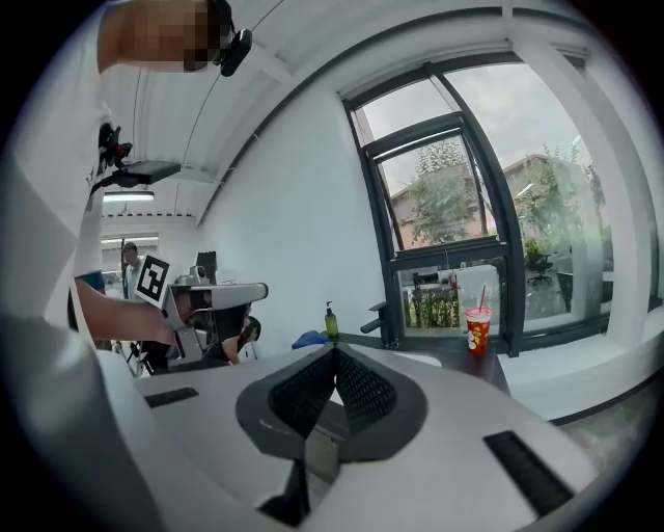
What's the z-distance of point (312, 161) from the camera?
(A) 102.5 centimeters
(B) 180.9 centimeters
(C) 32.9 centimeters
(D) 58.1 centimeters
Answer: (A) 102.5 centimeters
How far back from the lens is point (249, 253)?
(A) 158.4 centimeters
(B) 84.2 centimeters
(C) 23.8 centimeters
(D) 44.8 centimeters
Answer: (A) 158.4 centimeters
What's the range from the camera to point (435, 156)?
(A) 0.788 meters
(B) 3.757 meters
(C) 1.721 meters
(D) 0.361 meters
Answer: (A) 0.788 meters
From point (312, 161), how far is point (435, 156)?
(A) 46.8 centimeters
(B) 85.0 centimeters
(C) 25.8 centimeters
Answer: (B) 85.0 centimeters
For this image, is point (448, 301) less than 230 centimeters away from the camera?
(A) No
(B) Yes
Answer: (B) Yes
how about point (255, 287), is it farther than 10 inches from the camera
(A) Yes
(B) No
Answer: (B) No
